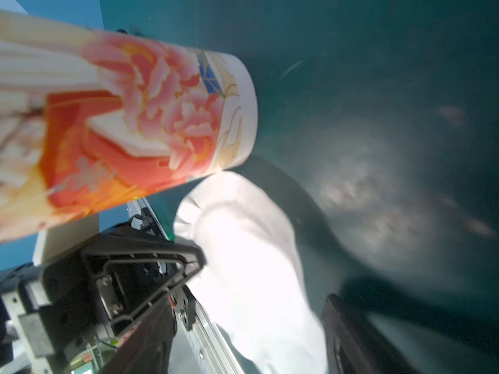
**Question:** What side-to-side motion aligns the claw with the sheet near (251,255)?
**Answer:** right 0.5 centimeters

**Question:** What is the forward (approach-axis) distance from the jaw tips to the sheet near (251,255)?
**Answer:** 4.1 centimeters

